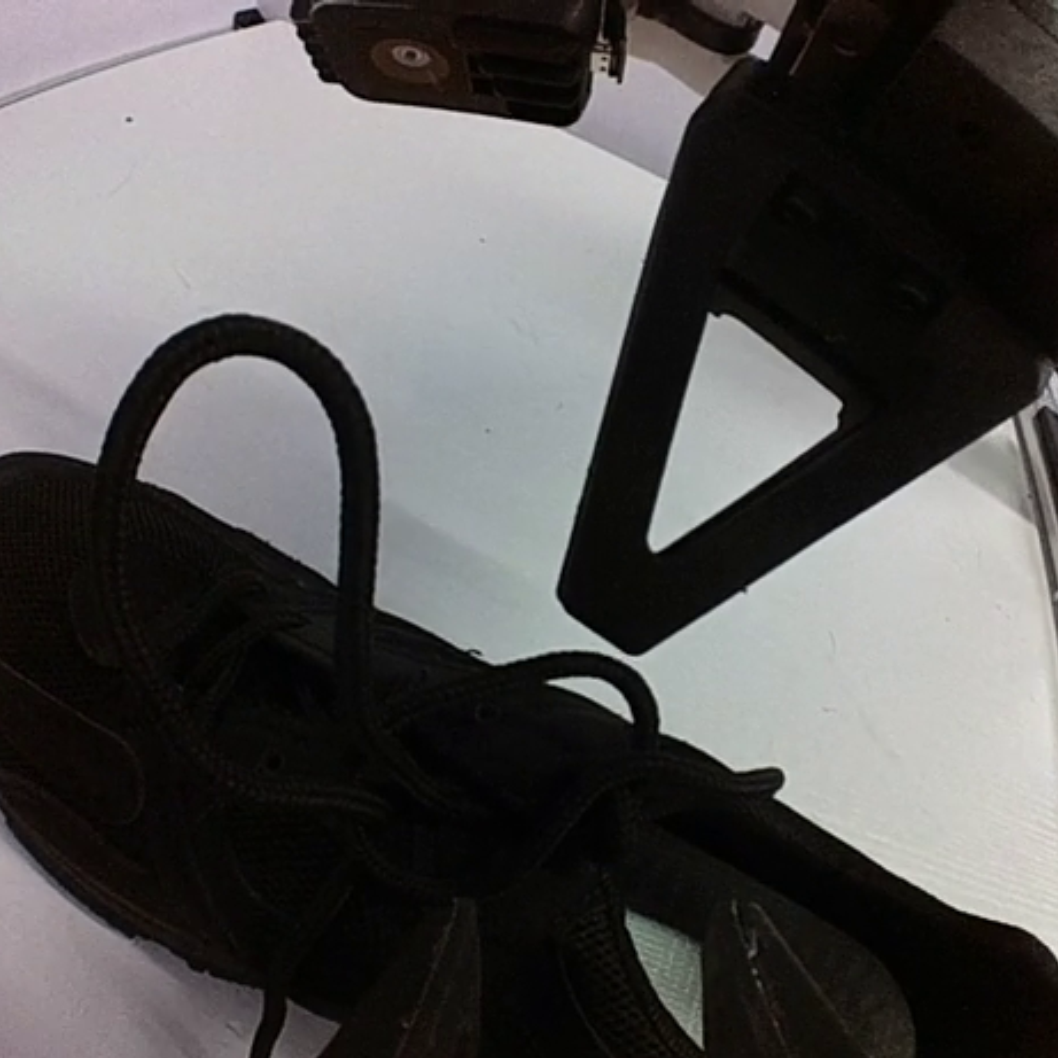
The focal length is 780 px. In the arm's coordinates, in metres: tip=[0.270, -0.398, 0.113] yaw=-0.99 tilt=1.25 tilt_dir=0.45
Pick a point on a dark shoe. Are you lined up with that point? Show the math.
Dark shoe: pixel (354, 756)
Spot straight below the gripper: (563, 959)
Error right in the picture ≈ -0.036 m
Error up in the picture ≈ 0.029 m
Picture right, in the arm's axes = (cos(yaw), sin(yaw)) = (cos(-0.99), sin(-0.99)) = (0.549, -0.836)
Picture up, in the arm's axes = (-sin(yaw), cos(yaw)) = (0.836, 0.549)
Move = error right × picture right + error up × picture up = -0.036 × (0.549, -0.836) + 0.029 × (0.836, 0.549) = (0.004, 0.046) m
New position = tip + move = (0.270, -0.398) + (0.004, 0.046) = (0.274, -0.352) m
Distance to move = √(0.004² + 0.046²) = 0.046 m
Lined up (within 0.02 m)? 0.046 ≥ 0.02, so no
